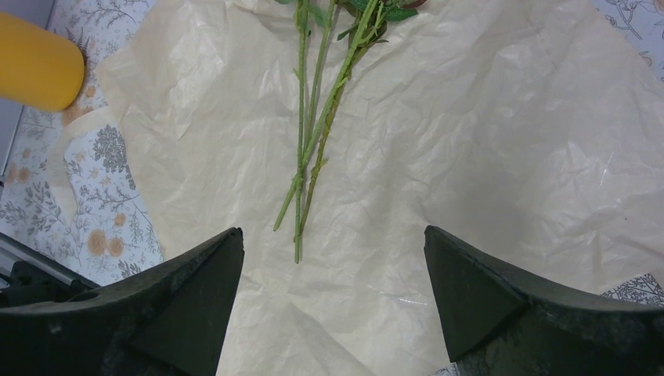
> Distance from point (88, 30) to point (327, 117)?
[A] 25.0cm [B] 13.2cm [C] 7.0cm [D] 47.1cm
[D]
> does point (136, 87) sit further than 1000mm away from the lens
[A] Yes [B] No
[B]
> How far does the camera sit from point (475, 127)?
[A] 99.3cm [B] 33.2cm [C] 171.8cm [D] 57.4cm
[B]
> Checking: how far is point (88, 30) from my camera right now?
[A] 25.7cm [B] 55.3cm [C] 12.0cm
[B]
